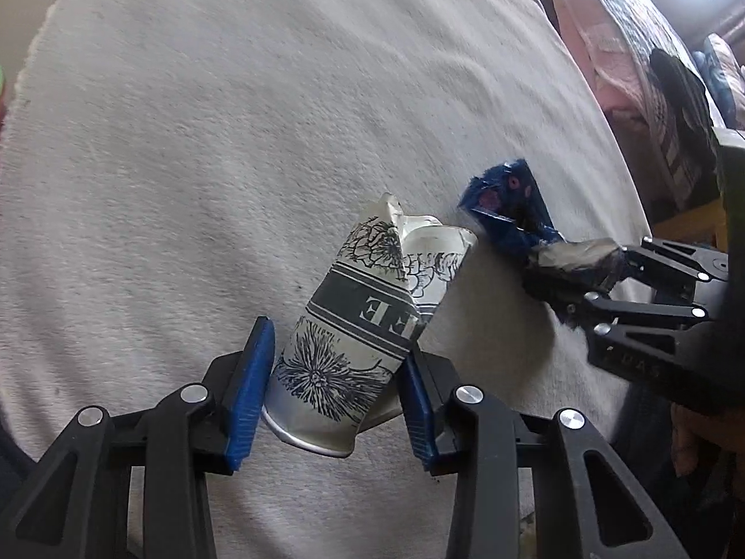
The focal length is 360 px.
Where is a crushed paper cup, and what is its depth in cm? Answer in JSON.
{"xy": [394, 270], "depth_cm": 10.2}
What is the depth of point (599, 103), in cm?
36.7
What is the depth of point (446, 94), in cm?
22.9
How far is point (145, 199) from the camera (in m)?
0.16
